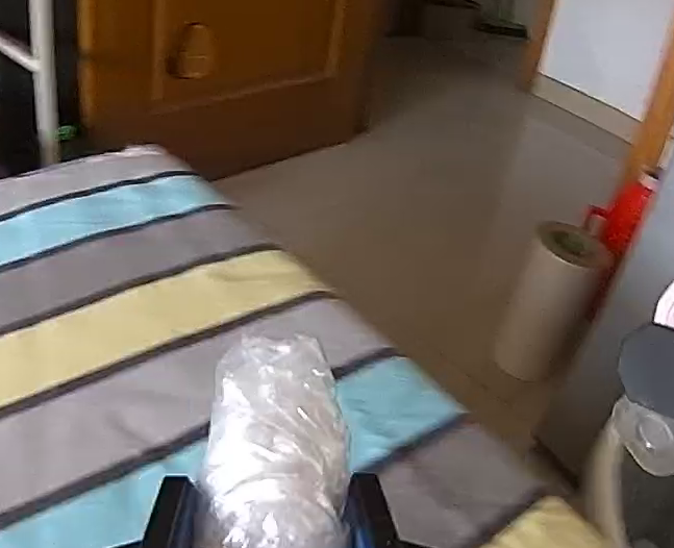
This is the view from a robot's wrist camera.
(1) Can you see whether the spot at column 304, row 111 or the spot at column 394, row 53 is farther from the camera?
A: the spot at column 394, row 53 B: the spot at column 304, row 111
Solution: A
(2) Report the depth value at the spot at column 253, row 124.
A: 143 centimeters B: 222 centimeters
Solution: A
(3) Between the spot at column 106, row 174 and the spot at column 251, row 86, which is nearer the lens?
A: the spot at column 251, row 86 B: the spot at column 106, row 174
Solution: B
(4) Work out which of the spot at column 347, row 396 and the spot at column 418, row 289 is closer to the camera.
A: the spot at column 418, row 289 B: the spot at column 347, row 396
Solution: B
(5) Checking: how far is the spot at column 106, row 174 from the spot at column 304, row 111?
A: 57 centimeters B: 117 centimeters C: 28 centimeters D: 239 centimeters
Solution: B
(6) In the actual world, the spot at column 347, row 396 is how far from the spot at column 253, row 124?
A: 123 centimeters B: 244 centimeters C: 344 centimeters D: 173 centimeters
Solution: A
